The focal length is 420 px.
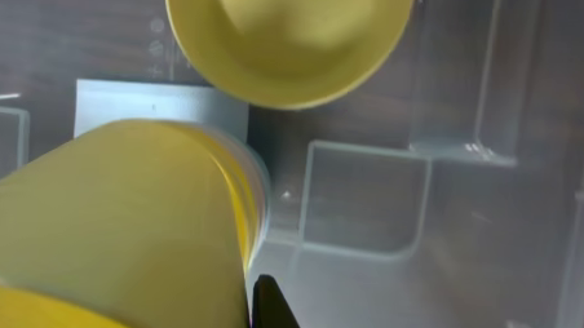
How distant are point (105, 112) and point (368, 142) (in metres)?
0.178

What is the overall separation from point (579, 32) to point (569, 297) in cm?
16.0

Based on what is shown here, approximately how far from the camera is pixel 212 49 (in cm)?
22.4

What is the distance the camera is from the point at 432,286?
0.283m

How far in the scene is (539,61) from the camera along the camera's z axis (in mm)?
266

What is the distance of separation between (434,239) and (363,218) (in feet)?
0.151

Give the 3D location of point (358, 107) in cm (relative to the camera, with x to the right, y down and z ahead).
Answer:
(4.1, -3.6, 27.1)

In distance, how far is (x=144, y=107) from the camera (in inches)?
10.79

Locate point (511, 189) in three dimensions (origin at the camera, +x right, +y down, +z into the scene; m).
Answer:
(0.133, 0.015, 0.275)

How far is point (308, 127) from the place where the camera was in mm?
274

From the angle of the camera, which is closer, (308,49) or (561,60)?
(308,49)

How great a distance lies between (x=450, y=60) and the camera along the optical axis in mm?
268

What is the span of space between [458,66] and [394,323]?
6.66 inches

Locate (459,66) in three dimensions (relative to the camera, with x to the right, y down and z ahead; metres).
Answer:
(0.101, -0.060, 0.268)

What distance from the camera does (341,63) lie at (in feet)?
0.759

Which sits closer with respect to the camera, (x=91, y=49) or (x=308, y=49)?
(x=308, y=49)

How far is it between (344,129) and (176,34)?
12.2cm

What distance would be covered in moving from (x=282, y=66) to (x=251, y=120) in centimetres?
4.5

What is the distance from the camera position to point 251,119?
27.4 centimetres

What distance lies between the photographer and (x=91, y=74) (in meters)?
0.274
